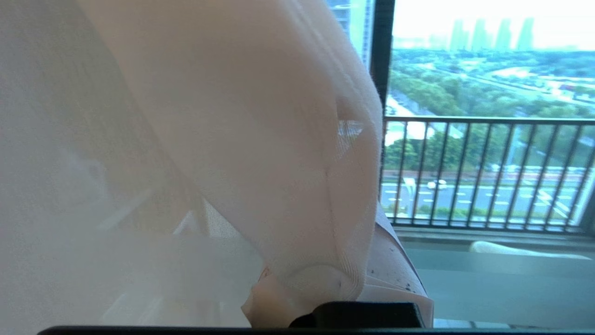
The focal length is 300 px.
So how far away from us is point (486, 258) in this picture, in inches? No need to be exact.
34 in.
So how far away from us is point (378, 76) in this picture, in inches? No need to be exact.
32 in.
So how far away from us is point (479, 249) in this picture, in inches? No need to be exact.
34 in.
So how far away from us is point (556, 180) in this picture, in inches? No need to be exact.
33 in.
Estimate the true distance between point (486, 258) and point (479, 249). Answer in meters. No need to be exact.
0.04 m.
